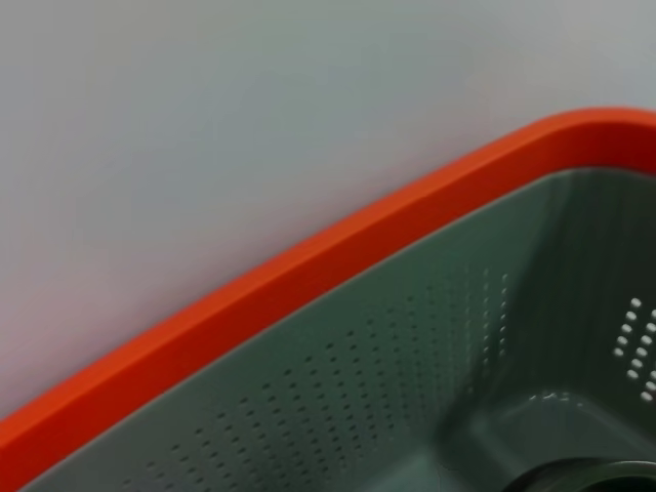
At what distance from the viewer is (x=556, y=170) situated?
0.836ft

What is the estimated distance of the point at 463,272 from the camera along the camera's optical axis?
0.269m

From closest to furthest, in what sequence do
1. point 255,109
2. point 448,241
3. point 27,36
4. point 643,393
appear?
point 27,36 → point 255,109 → point 448,241 → point 643,393

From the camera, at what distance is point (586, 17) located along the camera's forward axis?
263 millimetres

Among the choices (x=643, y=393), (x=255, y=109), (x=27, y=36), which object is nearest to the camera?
(x=27, y=36)

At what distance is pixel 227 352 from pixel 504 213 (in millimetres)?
127

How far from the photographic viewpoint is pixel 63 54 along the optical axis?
167 mm

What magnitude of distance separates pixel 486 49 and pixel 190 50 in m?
0.121

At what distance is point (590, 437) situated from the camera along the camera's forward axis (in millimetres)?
341

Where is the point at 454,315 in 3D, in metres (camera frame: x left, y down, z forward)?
(-0.061, 0.030, 0.286)

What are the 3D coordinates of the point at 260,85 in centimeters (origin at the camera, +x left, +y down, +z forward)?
(1.9, -5.3, 20.2)

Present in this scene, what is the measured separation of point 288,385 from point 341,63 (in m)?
0.125

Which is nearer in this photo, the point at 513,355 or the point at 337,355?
the point at 337,355

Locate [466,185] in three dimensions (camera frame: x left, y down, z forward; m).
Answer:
(-0.055, -0.025, 0.237)

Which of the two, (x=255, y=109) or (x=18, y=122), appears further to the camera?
(x=255, y=109)

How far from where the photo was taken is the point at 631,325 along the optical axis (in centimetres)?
29.5

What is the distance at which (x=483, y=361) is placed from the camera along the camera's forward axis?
1.080ft

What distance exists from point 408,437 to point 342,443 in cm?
5.1

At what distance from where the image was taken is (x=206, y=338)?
0.209 metres

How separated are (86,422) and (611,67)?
268mm

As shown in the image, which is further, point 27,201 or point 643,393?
point 643,393

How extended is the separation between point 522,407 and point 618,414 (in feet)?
0.163

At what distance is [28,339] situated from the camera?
0.216 m
